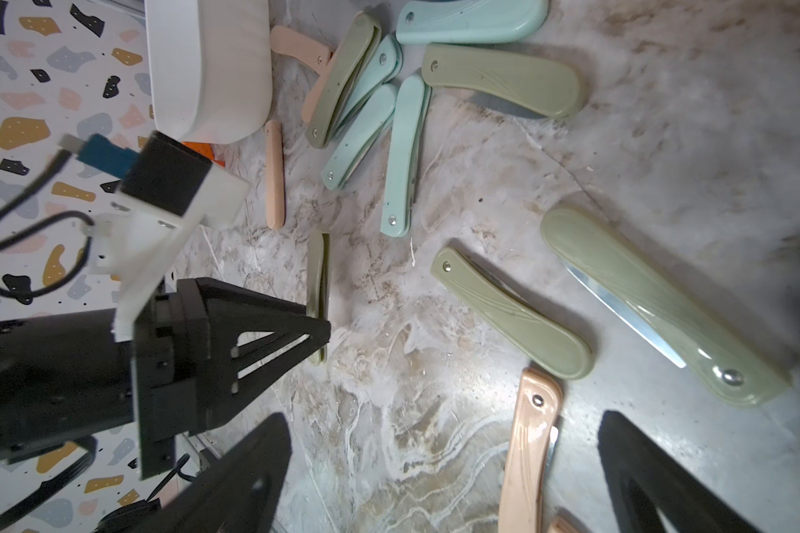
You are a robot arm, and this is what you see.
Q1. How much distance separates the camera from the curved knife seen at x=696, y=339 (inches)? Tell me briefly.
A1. From the lens, the curved knife seen at x=696, y=339 is about 4.7 inches away.

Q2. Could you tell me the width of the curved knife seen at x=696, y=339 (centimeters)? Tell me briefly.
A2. To grasp the curved knife seen at x=696, y=339, the gripper must open about 2.5 centimeters.

